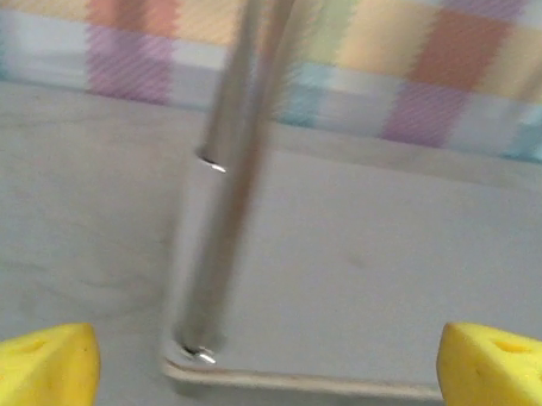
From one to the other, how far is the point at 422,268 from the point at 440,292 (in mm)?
21

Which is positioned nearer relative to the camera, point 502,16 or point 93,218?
point 93,218

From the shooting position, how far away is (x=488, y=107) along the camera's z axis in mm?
563

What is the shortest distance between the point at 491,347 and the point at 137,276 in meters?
0.322

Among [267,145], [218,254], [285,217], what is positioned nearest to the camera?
[267,145]

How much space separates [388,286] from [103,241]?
0.226 metres

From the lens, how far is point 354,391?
289mm

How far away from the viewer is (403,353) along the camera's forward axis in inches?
11.90

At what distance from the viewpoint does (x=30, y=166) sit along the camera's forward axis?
0.415 meters

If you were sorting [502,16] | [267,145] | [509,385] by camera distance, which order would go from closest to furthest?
[509,385]
[267,145]
[502,16]

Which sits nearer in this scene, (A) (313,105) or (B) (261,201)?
(B) (261,201)

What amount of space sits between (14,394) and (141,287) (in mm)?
305

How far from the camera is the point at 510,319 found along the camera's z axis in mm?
342

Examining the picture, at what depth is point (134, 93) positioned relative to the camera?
0.513m

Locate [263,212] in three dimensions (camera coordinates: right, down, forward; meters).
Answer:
(-0.005, 0.007, 0.354)

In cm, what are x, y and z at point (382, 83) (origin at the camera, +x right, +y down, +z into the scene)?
(12.8, -13.7, 52.9)

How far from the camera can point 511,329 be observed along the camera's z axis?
0.337 meters

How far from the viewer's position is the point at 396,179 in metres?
0.419

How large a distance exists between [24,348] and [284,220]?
0.279 meters

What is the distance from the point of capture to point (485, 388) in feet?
0.255

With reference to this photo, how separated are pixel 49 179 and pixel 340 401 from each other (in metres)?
0.301

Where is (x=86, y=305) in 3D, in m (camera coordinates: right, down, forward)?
(-0.134, 0.074, 0.341)

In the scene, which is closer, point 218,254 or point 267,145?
point 267,145
